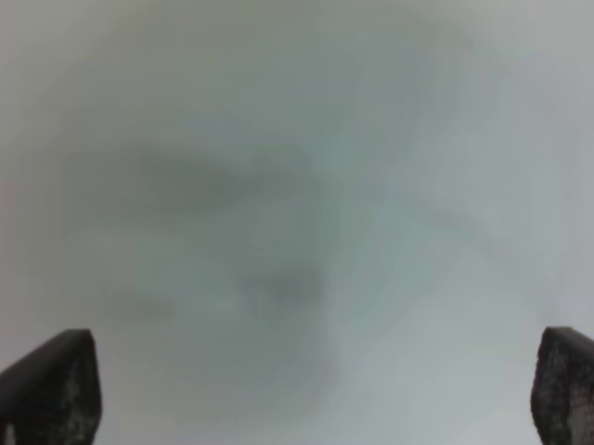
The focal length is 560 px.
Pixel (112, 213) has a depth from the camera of 0.231m.
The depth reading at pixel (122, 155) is 0.235m.
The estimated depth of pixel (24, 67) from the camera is 0.241m.
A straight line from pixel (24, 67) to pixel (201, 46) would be 0.075m long.
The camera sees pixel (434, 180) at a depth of 0.237m.
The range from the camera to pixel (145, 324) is 0.223m.
